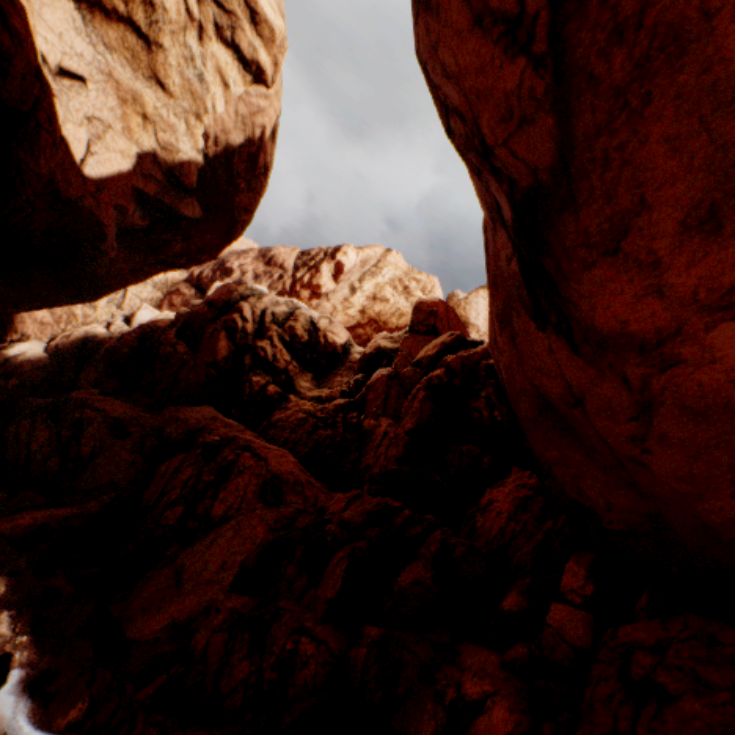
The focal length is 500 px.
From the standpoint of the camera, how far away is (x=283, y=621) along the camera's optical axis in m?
13.4

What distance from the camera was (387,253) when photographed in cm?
4662

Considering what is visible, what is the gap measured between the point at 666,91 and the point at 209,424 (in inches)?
1050

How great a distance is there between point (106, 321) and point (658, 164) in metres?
42.0

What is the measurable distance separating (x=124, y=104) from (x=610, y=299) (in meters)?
17.6

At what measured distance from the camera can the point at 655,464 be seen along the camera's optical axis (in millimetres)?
7789

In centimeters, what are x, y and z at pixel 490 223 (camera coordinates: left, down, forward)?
(-222, -249, 910)

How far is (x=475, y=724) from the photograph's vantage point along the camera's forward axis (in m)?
9.73

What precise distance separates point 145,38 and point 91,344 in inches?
985

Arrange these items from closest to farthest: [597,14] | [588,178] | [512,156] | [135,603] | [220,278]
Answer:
[597,14] < [588,178] < [512,156] < [135,603] < [220,278]

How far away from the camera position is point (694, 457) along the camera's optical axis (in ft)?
23.0

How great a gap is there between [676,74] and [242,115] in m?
20.4

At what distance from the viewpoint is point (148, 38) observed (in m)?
17.7

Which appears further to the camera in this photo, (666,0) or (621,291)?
(621,291)

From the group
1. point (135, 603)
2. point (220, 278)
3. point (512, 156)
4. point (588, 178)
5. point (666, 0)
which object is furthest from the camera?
point (220, 278)

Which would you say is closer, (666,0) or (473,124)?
(666,0)

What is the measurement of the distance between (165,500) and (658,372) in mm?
20198

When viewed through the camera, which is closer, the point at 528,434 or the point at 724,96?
the point at 724,96

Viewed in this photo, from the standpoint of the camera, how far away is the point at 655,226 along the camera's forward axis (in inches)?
212

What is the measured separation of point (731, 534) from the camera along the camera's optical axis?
7.18 meters

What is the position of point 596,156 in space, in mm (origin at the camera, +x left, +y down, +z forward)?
(-2360, -2134, 5266)

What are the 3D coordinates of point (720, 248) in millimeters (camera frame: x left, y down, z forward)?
(-3697, -1219, 5171)

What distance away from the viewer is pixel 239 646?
1308 centimetres
